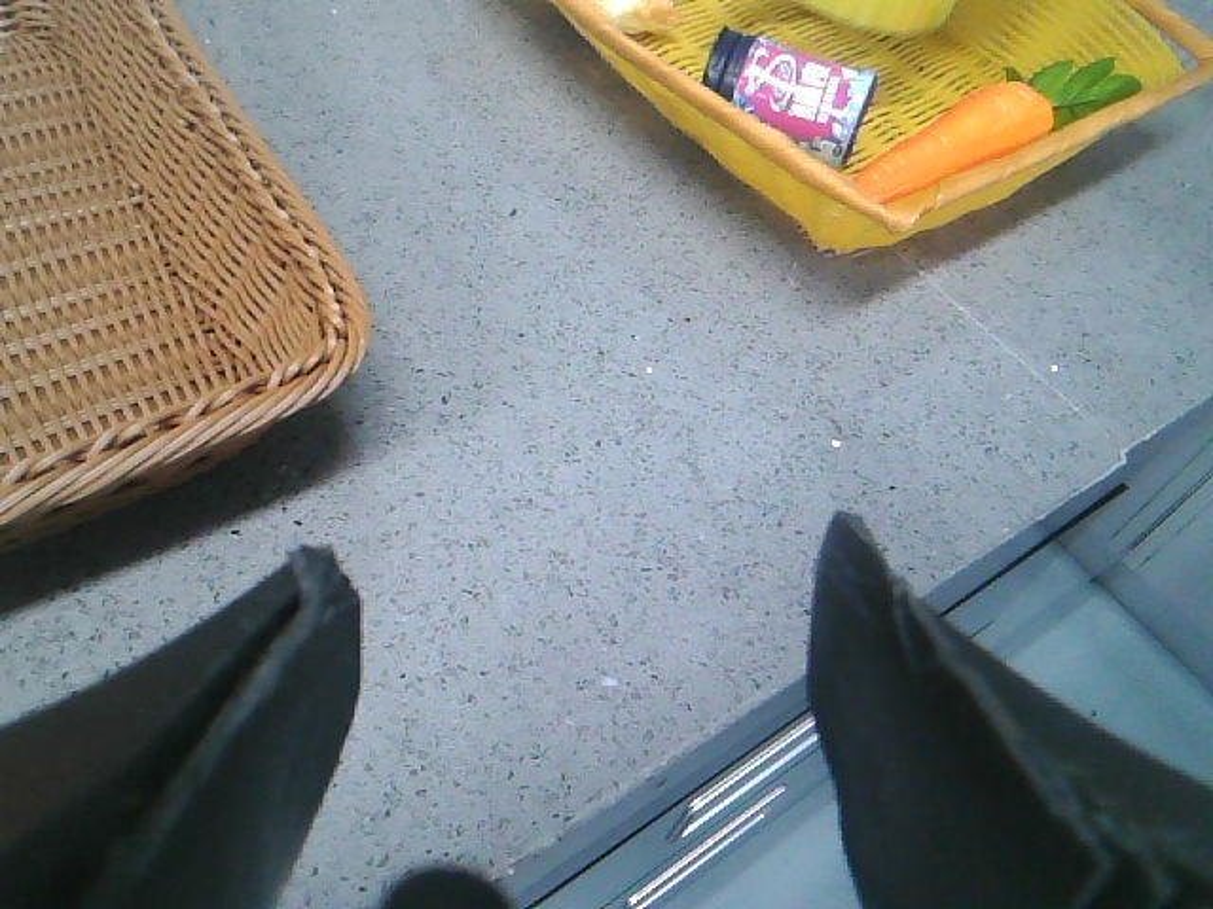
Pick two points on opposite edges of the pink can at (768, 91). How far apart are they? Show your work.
Real size: about 7.7 cm
Edges: (706, 72), (861, 121)
Apparent size = sqrt((861 - 706)^2 + (121 - 72)^2) = 163 px
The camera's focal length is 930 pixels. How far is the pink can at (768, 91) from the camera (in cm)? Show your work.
Distance = focal length * real size / apparent size = 930 * 7.7 / 163 = 43.9 cm
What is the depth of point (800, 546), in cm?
33.8
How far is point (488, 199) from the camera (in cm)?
43.7
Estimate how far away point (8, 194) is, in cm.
37.8
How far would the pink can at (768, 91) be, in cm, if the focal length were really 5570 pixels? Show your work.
Distance = focal length * real size / apparent size = 5570 * 7.7 / 163 = 263.1 cm
